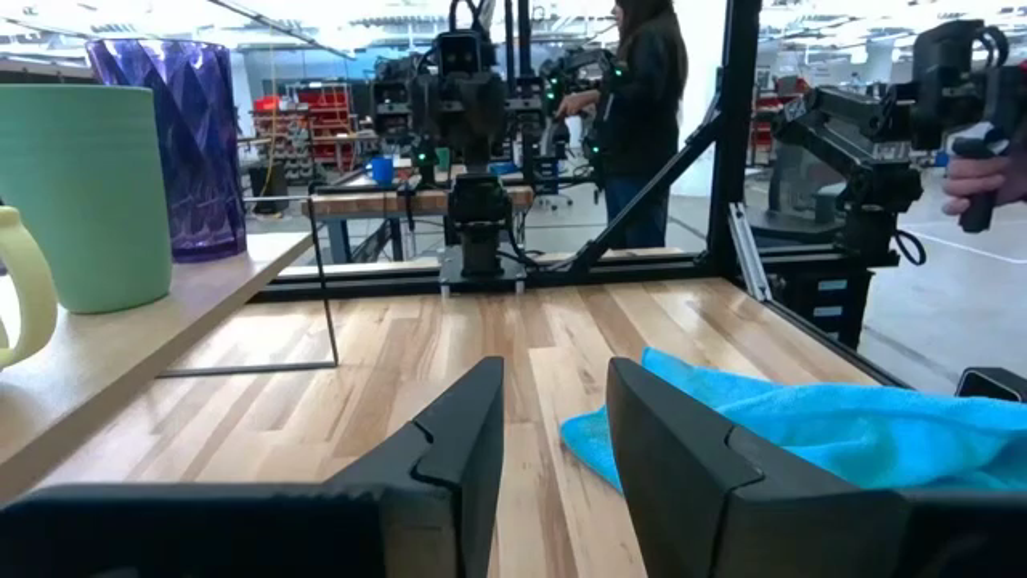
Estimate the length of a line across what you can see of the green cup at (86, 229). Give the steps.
Actual size ≈ 12.6 cm
Opposite edges: (73, 85), (94, 314)
Size in pixels = √((94 - 73)² + (314 - 85)²) = 230 px
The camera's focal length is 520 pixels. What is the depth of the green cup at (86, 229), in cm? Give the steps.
Depth = focal length · actual size / size in pixels = 520 · 12.6 / 230 = 28.5 cm
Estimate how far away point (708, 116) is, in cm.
72.0
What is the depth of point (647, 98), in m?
1.753
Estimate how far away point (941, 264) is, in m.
3.514
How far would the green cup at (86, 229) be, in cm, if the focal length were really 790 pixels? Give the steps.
Depth = focal length · actual size / size in pixels = 790 · 12.6 / 230 = 43.3 cm
